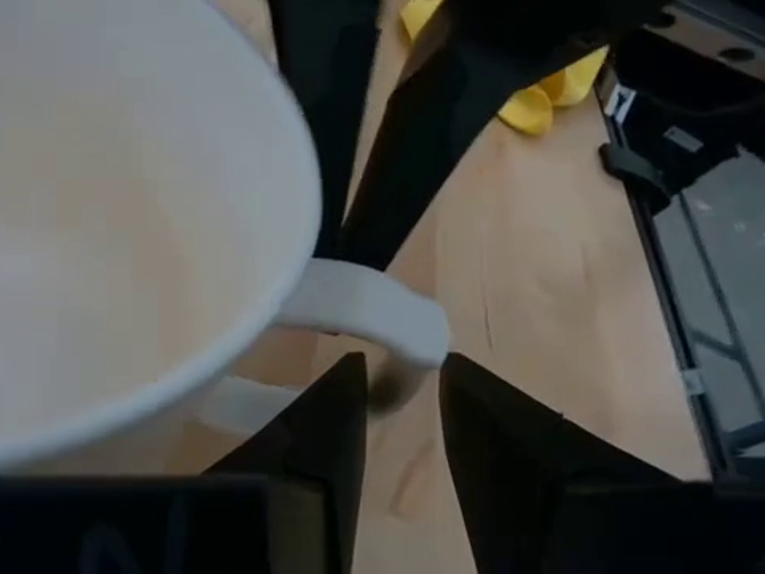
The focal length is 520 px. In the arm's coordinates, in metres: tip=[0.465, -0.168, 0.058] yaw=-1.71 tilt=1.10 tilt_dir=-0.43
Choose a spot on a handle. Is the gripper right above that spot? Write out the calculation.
Handle: at (413, 345)
Spot straight below the gripper: (303, 469)
Offset right in the picture ≈ -0.015 m (measured parallel to the ground, though from here the point appears right of the landing spot)
Offset up in the picture ≈ -0.007 m (measured parallel to the ground, though from here the point appears above the landing spot)
Picture right, in the arm's axes = (cos(yaw), sin(yaw)) = (cos(-1.71), sin(-1.71)) = (-0.139, -0.990)
Picture up, in the arm's axes = (-sin(yaw), cos(yaw)) = (0.990, -0.139)
Move = offset right × picture right + offset up × picture up = -0.015 × (-0.139, -0.990) + (-0.007) × (0.990, -0.139) = (-0.005, 0.016) m
New position = tip + move = (0.465, -0.168) + (-0.005, 0.016) = (0.460, -0.152) m
Distance to move = √((-0.005)² + 0.016²) = 0.017 m
Lined up (within 0.02 m)? 0.017 < 0.02, so yes
